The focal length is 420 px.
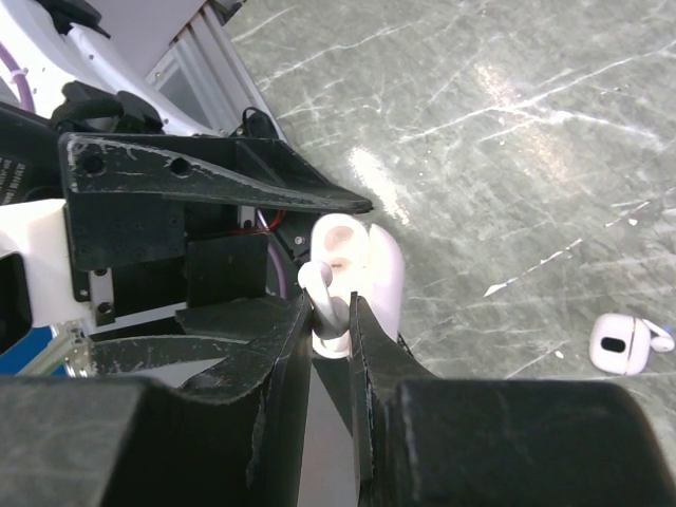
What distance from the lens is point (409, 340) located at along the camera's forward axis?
1.550 feet

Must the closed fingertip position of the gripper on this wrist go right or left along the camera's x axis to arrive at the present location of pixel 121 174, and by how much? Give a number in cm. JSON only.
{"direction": "left", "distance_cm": 8.7}

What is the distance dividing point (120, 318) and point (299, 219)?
0.33 metres

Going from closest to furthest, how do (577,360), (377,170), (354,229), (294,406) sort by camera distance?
1. (294,406)
2. (354,229)
3. (577,360)
4. (377,170)

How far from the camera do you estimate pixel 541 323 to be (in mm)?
414

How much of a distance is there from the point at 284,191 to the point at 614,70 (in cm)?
38.0

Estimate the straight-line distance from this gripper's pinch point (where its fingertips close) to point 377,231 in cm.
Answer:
4.4

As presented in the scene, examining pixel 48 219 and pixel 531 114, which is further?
pixel 531 114

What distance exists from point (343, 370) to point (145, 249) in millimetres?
346

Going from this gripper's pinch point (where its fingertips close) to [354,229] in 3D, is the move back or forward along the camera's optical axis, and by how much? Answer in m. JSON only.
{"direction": "forward", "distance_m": 0.027}

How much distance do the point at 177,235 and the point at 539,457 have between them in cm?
20.7

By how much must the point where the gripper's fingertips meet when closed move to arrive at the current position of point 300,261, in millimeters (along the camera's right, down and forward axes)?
(-52, -5, 376)

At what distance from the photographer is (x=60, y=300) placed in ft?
0.64

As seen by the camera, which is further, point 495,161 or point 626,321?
point 495,161

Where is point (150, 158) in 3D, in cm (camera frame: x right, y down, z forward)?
(-8.1, -3.8, 17.1)

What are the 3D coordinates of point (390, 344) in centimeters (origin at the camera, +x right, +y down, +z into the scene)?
(1.0, 2.2, 9.6)

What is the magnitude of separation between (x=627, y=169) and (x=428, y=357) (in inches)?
10.67

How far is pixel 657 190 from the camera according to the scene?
1.227 ft

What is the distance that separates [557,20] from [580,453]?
19.38 inches

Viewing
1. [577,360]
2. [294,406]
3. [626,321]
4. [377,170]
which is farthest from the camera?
[377,170]

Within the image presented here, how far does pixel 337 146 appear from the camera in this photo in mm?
513

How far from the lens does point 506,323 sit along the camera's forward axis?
42.8 cm

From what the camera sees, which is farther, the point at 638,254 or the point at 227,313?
the point at 638,254

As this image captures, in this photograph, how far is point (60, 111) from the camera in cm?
28.3

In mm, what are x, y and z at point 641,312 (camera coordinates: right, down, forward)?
(272, 56, 378)

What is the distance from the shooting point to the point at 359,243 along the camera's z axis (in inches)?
6.98

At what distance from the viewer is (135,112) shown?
11.78 inches
